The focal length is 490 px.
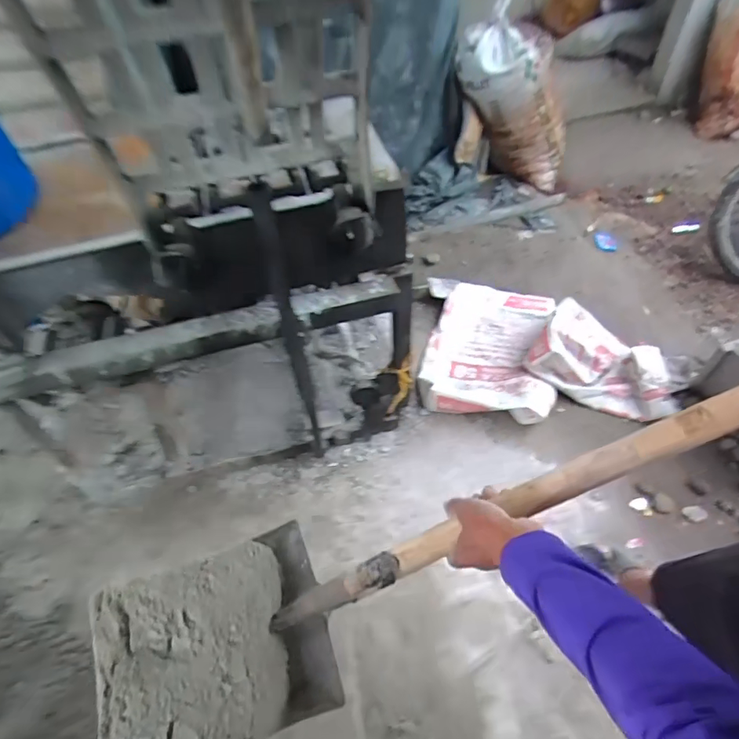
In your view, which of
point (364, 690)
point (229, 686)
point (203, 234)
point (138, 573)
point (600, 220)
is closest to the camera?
point (229, 686)

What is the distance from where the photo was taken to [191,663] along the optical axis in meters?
0.587

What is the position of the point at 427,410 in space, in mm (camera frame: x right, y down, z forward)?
(197, 139, 1655)

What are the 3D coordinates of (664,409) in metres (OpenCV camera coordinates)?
(0.950, 0.130, 1.584)

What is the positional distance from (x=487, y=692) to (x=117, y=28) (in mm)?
1389

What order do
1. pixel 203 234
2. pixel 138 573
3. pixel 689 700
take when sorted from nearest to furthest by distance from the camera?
pixel 689 700
pixel 203 234
pixel 138 573

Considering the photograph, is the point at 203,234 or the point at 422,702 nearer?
the point at 203,234

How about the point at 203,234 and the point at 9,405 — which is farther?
the point at 9,405

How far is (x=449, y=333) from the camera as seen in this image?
1.867m

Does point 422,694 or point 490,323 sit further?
point 490,323

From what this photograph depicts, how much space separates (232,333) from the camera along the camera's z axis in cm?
113.4

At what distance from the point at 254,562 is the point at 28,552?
1205 millimetres

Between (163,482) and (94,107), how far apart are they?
115.8 centimetres

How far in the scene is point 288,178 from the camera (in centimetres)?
99.9

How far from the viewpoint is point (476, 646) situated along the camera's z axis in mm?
1209

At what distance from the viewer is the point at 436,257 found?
7.278 feet

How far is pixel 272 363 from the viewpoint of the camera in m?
1.849

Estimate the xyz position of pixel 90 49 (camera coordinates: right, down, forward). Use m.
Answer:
(-0.343, -0.393, 0.605)

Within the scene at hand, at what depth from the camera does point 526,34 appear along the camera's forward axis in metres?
2.217

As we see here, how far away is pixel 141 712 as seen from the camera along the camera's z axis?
56.0cm

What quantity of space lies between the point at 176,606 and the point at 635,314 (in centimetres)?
189.0

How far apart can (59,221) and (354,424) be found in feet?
3.092

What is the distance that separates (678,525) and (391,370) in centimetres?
90.4
